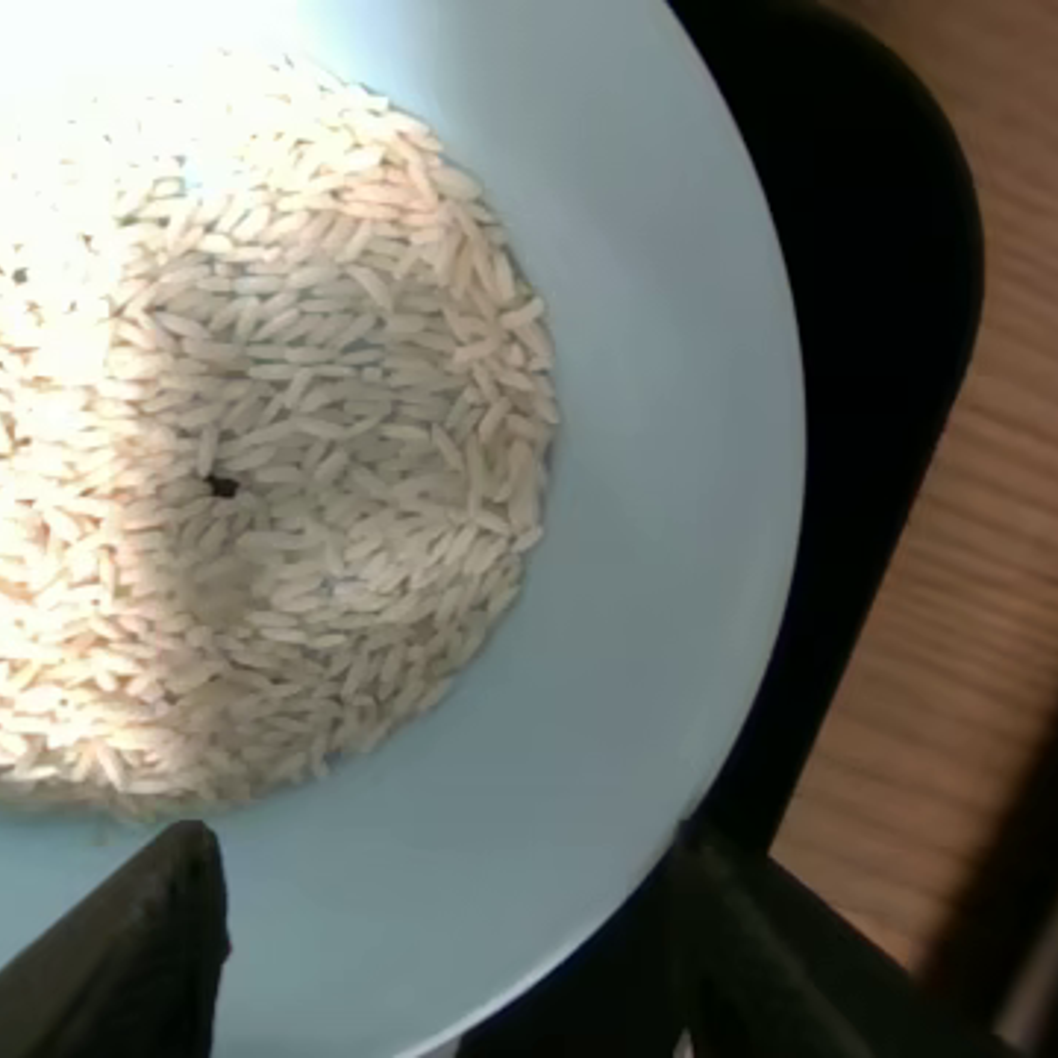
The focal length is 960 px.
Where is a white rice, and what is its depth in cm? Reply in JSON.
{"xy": [89, 336], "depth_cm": 11.8}
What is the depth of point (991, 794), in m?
0.14
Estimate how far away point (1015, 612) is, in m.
0.14
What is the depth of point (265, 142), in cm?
11.4
